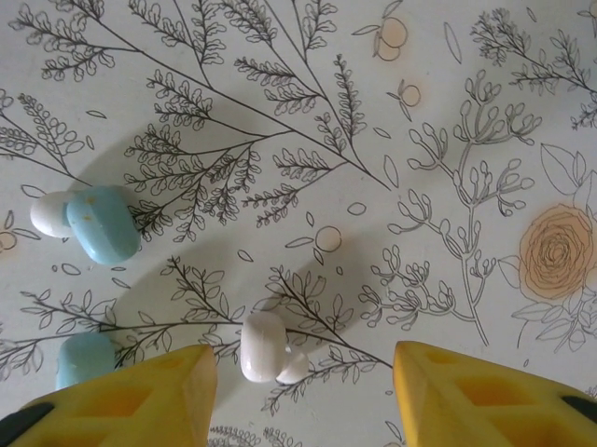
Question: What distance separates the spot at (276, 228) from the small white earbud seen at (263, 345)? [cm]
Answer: Roughly 3.6 centimeters.

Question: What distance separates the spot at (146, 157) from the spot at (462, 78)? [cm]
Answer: Roughly 10.6 centimeters.

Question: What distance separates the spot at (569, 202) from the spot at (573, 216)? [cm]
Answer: Roughly 0.6 centimeters.

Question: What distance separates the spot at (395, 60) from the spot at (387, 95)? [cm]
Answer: Roughly 1.2 centimeters.

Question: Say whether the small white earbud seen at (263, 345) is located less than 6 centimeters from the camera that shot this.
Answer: No.

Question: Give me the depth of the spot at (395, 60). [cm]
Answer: 11.7 centimeters, roughly.

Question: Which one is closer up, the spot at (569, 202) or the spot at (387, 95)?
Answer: The spot at (387, 95) is the nearer one.

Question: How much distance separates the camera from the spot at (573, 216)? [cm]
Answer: Maybe 14.4 centimeters.

